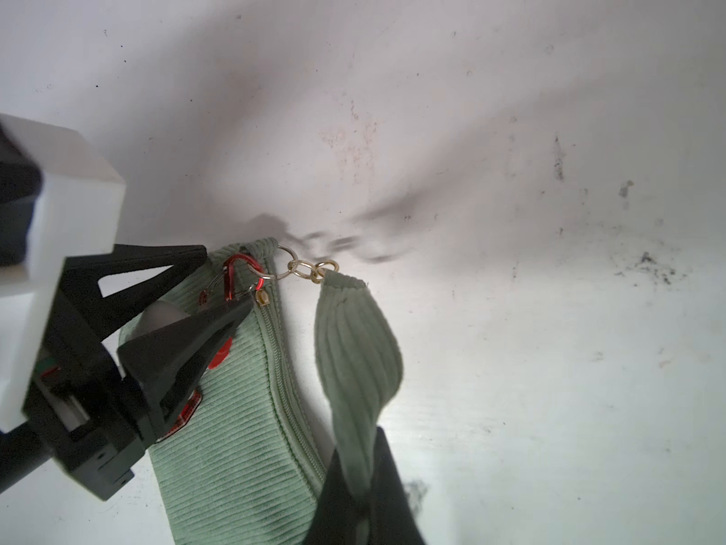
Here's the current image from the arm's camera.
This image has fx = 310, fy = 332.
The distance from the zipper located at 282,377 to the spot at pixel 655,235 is 0.222 m.
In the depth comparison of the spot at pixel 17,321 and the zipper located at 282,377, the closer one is the spot at pixel 17,321.
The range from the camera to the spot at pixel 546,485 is 0.172 m.
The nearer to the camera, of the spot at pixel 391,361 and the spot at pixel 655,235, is the spot at pixel 391,361.
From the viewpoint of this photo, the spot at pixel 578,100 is 0.158 m away.
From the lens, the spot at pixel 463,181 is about 0.177 m away.
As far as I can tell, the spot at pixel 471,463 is 0.184 m from the camera.
